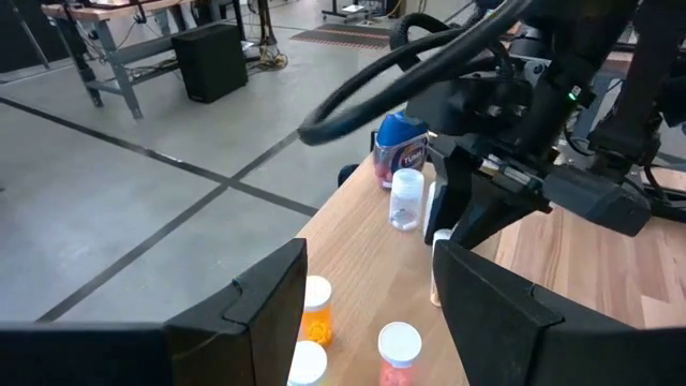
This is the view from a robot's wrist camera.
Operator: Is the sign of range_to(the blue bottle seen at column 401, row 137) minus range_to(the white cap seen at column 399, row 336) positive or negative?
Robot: Positive.
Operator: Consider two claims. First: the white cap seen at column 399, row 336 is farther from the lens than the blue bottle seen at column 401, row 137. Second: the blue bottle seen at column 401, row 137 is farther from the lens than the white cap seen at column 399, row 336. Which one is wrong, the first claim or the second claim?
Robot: The first claim.
